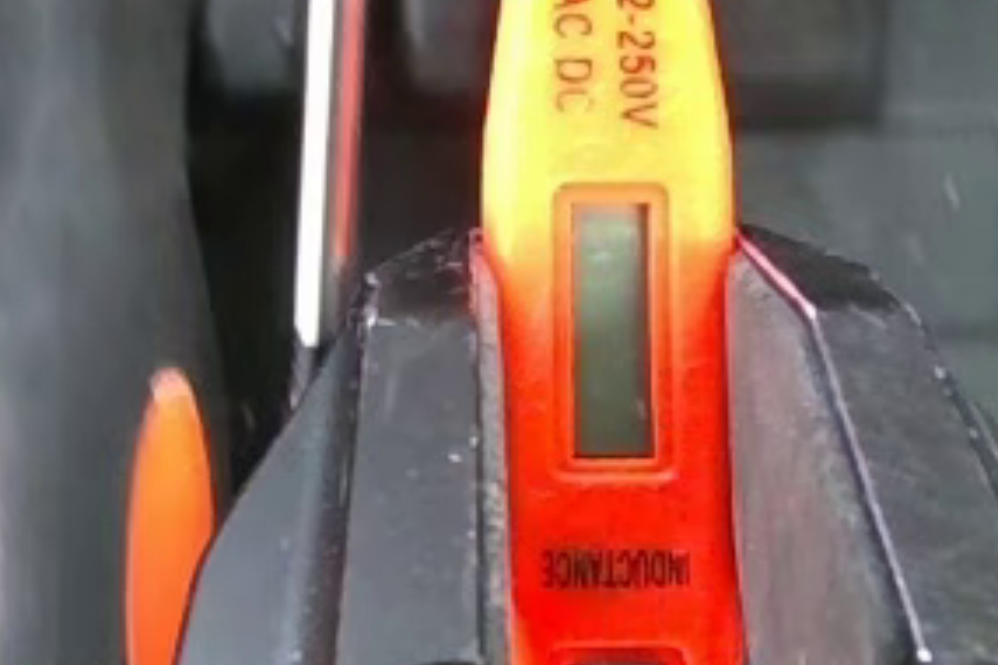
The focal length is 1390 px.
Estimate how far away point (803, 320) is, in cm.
7.9
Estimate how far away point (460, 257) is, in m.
0.092
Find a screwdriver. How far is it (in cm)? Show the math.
Location: (611, 232)
Edge pixels: (483, 185), (732, 180)
Size in the image = √((732 − 483)² + (185 − 180)²) = 249 px
True size ≈ 1.7 cm
Distance = focal length × true size ÷ size in the image = 1390 × 1.7 ÷ 249 = 9.5 cm
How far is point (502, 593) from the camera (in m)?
0.062
